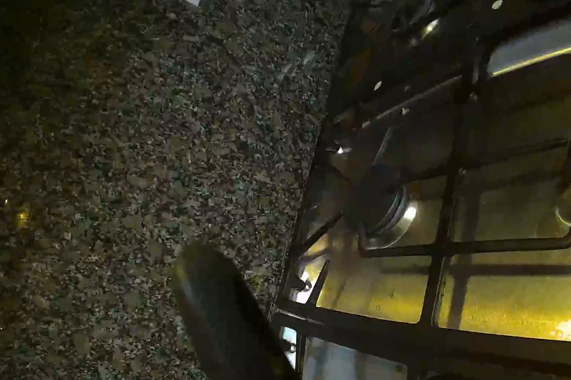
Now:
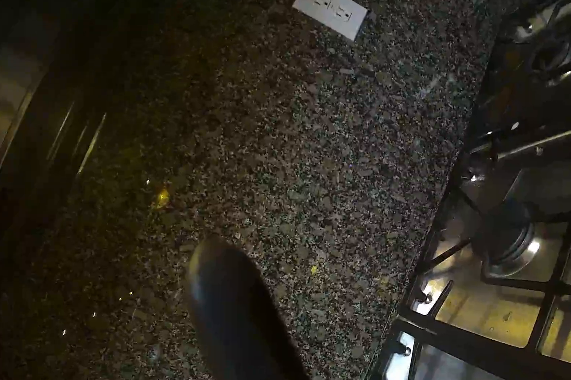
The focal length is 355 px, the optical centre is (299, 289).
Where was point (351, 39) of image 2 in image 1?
[194, 4]
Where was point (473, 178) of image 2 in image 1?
[340, 151]
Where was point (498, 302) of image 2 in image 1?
[381, 278]
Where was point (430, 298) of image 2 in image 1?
[308, 284]
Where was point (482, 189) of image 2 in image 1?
[348, 161]
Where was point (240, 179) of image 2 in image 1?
[64, 166]
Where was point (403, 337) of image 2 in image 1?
[286, 332]
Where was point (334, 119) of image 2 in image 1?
[179, 91]
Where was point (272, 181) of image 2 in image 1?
[107, 165]
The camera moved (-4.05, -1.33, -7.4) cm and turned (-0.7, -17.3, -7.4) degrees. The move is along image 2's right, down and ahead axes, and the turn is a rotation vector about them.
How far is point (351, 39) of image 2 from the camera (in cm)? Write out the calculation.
In image 1: (194, 4)
Lens distortion: too large to triangulate
Estimated depth ≈ 53.8 cm
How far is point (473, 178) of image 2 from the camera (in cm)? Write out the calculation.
In image 1: (340, 151)
Lens distortion: too large to triangulate
Estimated depth ≈ 48.1 cm
